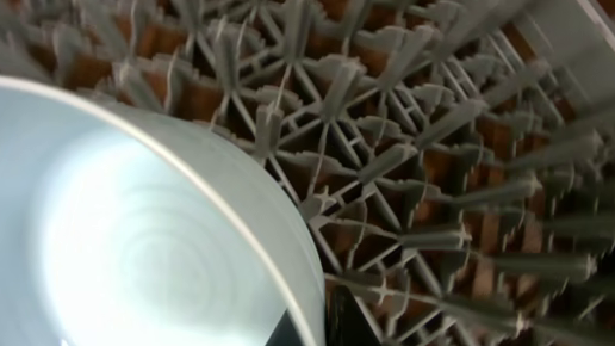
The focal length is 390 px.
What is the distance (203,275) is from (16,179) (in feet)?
0.20

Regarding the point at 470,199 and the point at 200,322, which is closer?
the point at 200,322

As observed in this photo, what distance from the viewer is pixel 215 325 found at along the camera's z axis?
0.13 metres

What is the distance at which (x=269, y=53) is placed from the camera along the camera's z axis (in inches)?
11.42

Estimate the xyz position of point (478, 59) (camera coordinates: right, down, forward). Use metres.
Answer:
(0.141, -0.094, 0.310)

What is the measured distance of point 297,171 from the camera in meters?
0.28

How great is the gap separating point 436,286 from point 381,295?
0.142 ft

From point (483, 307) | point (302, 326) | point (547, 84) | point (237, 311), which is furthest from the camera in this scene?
point (547, 84)

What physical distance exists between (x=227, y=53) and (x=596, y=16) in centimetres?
27.4

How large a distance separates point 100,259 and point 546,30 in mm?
344

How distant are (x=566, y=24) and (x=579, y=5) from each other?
0.60 inches

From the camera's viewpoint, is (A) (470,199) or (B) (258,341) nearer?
(B) (258,341)

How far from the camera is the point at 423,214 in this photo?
0.28 metres

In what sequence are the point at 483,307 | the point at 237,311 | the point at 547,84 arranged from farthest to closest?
the point at 547,84 → the point at 483,307 → the point at 237,311

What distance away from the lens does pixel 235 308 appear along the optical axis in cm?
12.5

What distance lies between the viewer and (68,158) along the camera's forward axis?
4.72 inches

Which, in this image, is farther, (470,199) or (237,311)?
(470,199)

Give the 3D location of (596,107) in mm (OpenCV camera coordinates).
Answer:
(232, -52, 298)

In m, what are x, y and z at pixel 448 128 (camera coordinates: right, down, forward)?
(0.107, -0.034, 0.288)

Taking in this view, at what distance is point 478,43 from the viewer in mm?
315

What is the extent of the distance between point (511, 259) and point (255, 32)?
9.92 inches

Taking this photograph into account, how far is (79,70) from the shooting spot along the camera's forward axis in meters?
0.27

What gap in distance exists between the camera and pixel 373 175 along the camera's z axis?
10.90 inches
